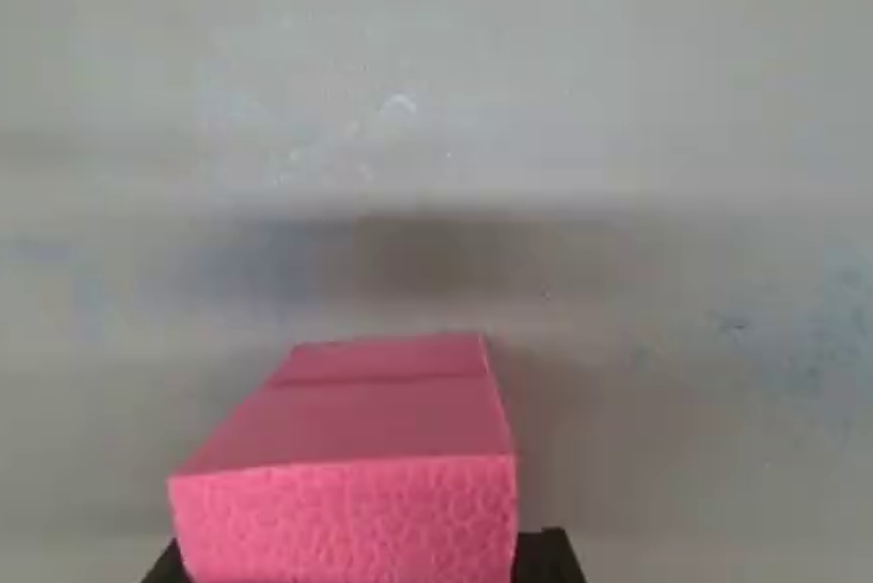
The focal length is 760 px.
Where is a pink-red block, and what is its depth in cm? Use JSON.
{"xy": [344, 515], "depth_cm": 11.6}
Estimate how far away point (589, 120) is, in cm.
23.6
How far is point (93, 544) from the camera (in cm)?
26.4
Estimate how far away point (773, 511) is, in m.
0.260
